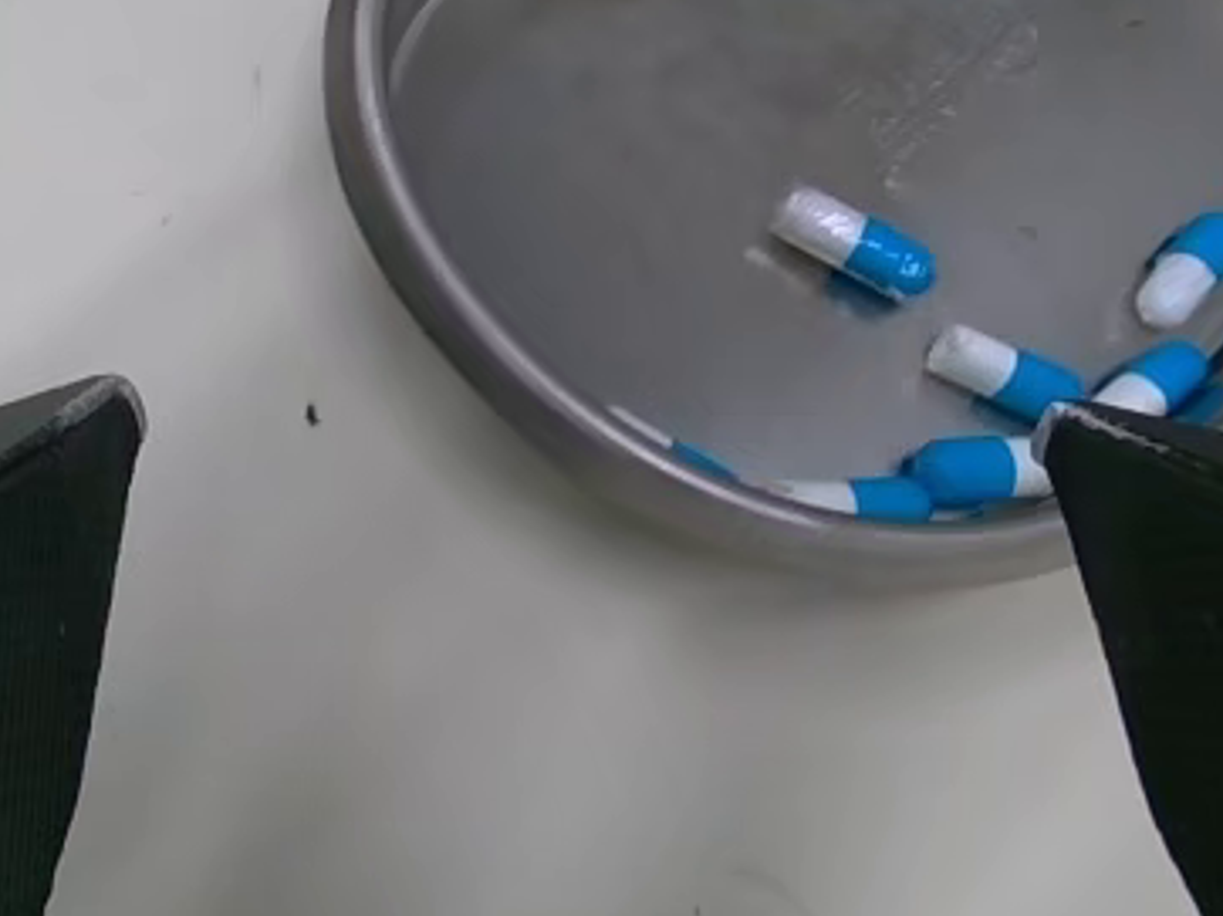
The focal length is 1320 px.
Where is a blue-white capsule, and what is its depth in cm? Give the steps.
Pixel: (815, 224)
Endpoints: (780, 207), (931, 282)
Size in pixels = √((931 - 780)² + (282 - 207)²) = 169 px
Actual size ≈ 2.1 cm
Depth = focal length × actual size / size in pixels = 1320 × 2.1 / 169 = 16.4 cm
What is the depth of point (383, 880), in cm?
12.9
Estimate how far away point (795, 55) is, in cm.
17.3
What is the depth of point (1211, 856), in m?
0.080
